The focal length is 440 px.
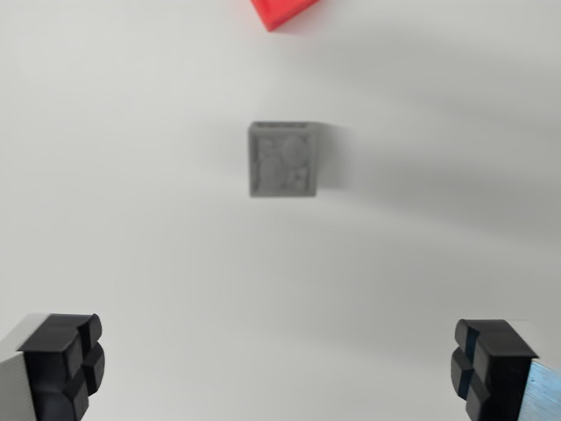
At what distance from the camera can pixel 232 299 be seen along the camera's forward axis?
433 mm

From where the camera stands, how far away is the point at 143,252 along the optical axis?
42.0 cm

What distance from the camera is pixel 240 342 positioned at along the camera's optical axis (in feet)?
1.464

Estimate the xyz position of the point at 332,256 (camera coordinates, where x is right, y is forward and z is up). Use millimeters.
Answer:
(43, 421, -42)

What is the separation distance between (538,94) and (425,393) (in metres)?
0.307

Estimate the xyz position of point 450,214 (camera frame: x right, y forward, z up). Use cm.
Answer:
(14.9, 40.8, -0.2)

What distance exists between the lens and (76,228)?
41.4 cm

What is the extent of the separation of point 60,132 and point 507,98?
38.5 centimetres

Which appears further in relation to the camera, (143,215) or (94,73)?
(143,215)

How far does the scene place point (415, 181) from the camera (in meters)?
0.400

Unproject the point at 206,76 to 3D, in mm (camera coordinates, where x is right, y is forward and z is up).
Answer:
(-68, 376, 114)

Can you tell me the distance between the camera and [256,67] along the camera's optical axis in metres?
0.373

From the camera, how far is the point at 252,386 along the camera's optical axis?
0.460m

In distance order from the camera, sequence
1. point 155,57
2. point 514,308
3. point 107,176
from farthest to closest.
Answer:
point 514,308 > point 107,176 > point 155,57

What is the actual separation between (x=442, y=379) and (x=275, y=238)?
0.747ft

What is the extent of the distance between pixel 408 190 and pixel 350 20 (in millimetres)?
153

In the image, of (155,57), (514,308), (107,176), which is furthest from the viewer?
(514,308)

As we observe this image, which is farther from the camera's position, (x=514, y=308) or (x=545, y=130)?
(x=514, y=308)

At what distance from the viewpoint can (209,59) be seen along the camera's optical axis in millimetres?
372

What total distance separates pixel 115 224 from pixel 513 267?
375 millimetres

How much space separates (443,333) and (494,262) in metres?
0.086

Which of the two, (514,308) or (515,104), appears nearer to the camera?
(515,104)

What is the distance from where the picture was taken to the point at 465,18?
1.187 feet
